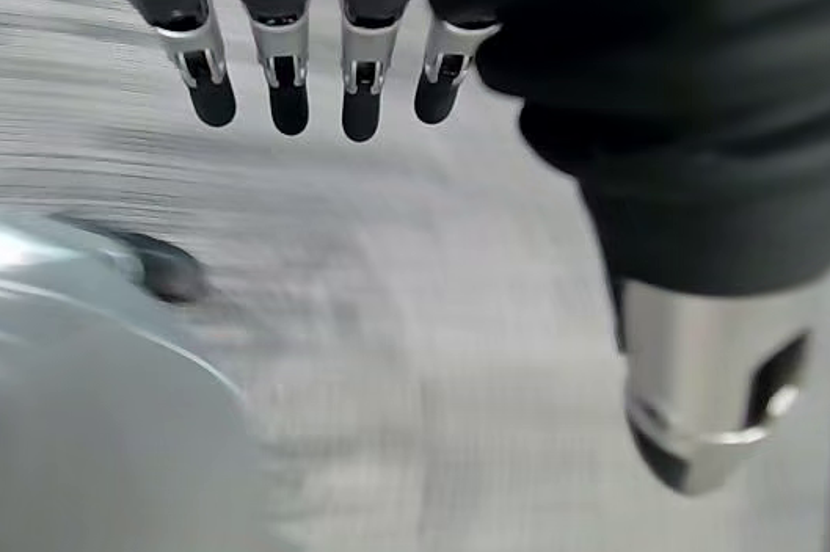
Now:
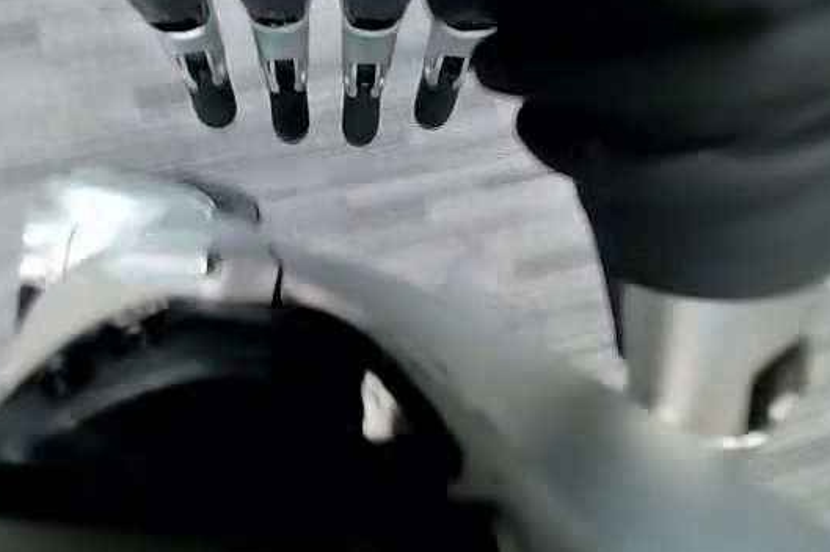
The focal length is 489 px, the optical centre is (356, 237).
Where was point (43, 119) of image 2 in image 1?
[172, 121]
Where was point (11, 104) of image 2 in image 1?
[149, 96]
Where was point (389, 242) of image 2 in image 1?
[446, 343]
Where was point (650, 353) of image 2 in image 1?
on the gripper
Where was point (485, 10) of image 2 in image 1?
on the gripper
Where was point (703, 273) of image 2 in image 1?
on the gripper
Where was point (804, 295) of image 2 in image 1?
on the gripper
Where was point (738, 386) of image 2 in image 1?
on the gripper
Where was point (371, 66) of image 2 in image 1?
on the gripper
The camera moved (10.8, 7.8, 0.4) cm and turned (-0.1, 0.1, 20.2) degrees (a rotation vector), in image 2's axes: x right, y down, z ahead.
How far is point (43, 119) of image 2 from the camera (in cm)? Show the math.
Match in image 1: (172, 121)
Lens distortion: small
With the camera's turn undone = (172, 121) rotated by (0.1, -0.1, -20.2) degrees = (142, 191)
Shift in x = 142 - 43 = 99 px
Pixels from centre = 142 - 356 = -214 px
Depth = (focal length × move right - pixels from centre × move ahead) / shift = (489 × 10.8 - (-214) × 0.4) / 99 = (5281.2 - (-85.6)) / 99 = 5366.8 / 99 = 54.2 cm
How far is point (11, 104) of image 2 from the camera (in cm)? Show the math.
Match in image 1: (149, 96)
Lens distortion: small
With the camera's turn undone = (149, 96) rotated by (0.1, -0.1, -20.2) degrees = (112, 175)
Shift in x = 112 - 11 = 101 px
Pixels from centre = 112 - 356 = -244 px
Depth = (focal length × move right - pixels from centre × move ahead) / shift = (489 × 10.8 - (-244) × 0.4) / 101 = (5281.2 - (-97.6)) / 101 = 5378.8 / 101 = 53.3 cm
